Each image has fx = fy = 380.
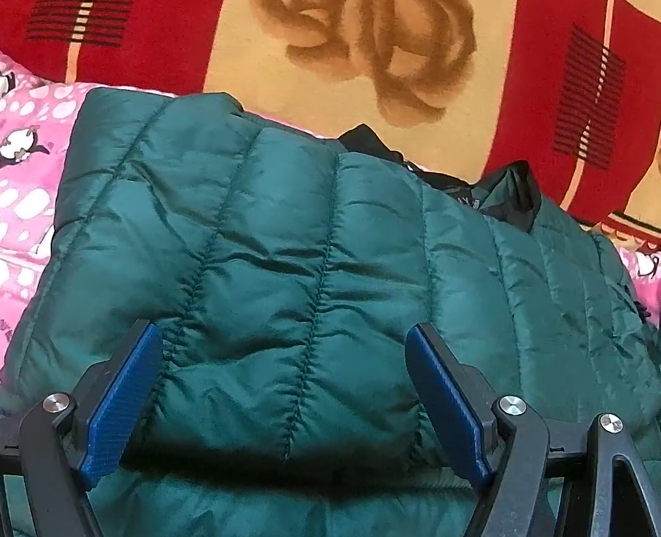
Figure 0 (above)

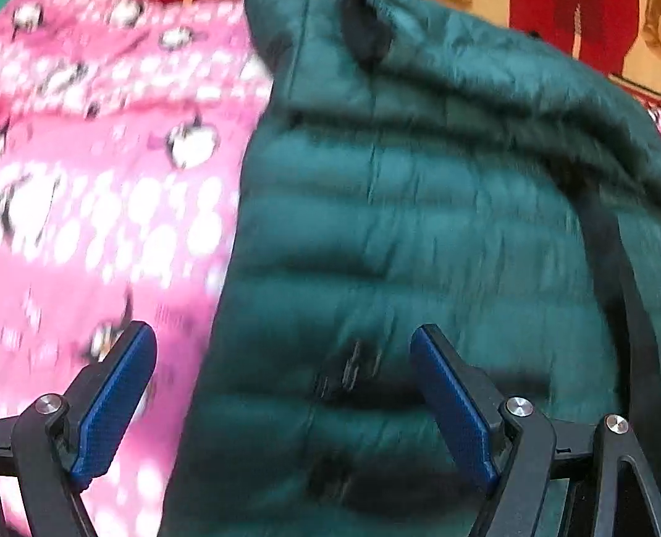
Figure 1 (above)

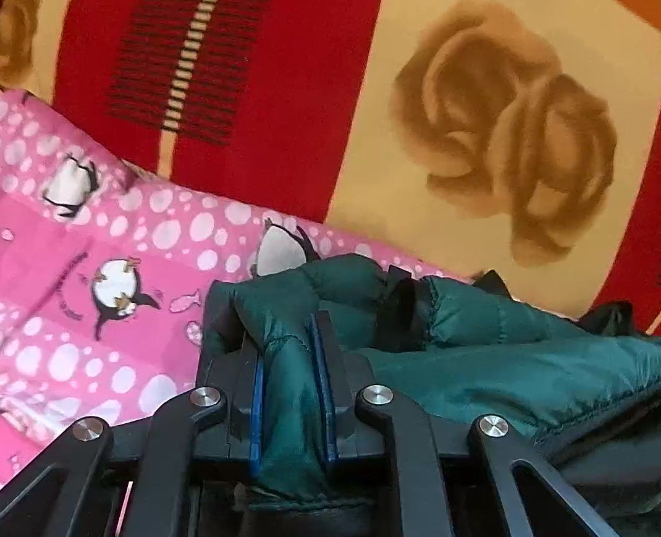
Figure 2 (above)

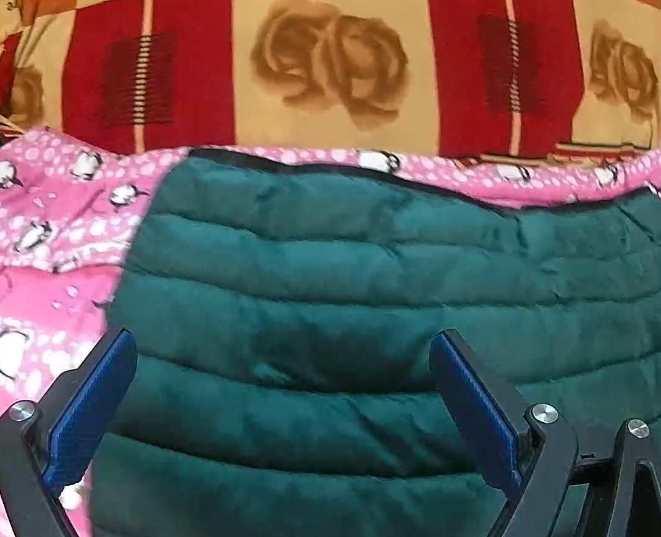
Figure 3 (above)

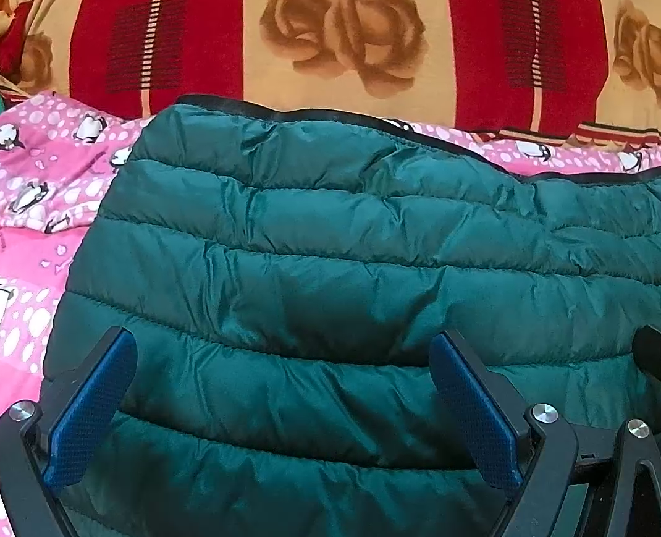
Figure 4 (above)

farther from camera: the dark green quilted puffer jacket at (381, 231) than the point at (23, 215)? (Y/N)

N.

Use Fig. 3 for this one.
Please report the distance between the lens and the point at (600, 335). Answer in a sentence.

From the lens, the point at (600, 335) is about 17.2 cm away.

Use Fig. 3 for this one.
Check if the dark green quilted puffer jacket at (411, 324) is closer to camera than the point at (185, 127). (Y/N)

Y.

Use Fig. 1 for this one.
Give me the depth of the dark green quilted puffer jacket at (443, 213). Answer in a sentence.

The estimated depth of the dark green quilted puffer jacket at (443, 213) from the camera is 18.8 cm.

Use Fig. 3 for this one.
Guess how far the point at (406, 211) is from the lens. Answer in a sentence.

Looking through the camera, the point at (406, 211) is about 21.8 cm away.

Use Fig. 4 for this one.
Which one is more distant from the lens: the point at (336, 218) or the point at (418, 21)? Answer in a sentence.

Of the two, the point at (336, 218) and the point at (418, 21), the farther is the point at (418, 21).

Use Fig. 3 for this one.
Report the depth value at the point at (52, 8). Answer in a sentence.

Along the camera's viewing axis, the point at (52, 8) is 37.1 cm out.

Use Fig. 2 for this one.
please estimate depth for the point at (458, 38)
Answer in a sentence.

The estimated depth of the point at (458, 38) from the camera is 22.2 cm.

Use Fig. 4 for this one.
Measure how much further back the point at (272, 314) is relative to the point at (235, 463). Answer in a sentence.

Along the depth axis, the point at (272, 314) lies beyond the point at (235, 463) by 3.2 cm.

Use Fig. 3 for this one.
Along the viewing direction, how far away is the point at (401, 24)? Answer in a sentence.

The distance between the lens and the point at (401, 24) is 41.5 cm.

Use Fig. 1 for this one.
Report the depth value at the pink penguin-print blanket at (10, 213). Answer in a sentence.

Relative to the camera, the pink penguin-print blanket at (10, 213) sits at a depth of 17.0 cm.

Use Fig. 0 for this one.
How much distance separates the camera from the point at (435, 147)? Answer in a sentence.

The distance between the camera and the point at (435, 147) comes out to 31.8 cm.

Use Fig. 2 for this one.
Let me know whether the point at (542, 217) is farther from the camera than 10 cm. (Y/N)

Y.

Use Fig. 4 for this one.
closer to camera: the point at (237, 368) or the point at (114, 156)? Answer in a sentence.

Comparing how far the point at (237, 368) and the point at (114, 156) are from the camera, the nearer is the point at (237, 368).

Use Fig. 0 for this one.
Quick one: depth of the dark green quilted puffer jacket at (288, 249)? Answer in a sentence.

The depth of the dark green quilted puffer jacket at (288, 249) is 14.8 cm.

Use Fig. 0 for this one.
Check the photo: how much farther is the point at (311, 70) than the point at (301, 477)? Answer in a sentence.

Subtracting the depth of the point at (301, 477) from that of the point at (311, 70) gives 16.3 cm.

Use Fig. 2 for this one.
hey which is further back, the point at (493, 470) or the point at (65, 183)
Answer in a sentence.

Out of the point at (493, 470) and the point at (65, 183), the one further from the camera is the point at (65, 183).

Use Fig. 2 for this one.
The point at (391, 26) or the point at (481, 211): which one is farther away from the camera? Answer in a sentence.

Comparing how far the point at (391, 26) and the point at (481, 211) are from the camera, the farther is the point at (481, 211).

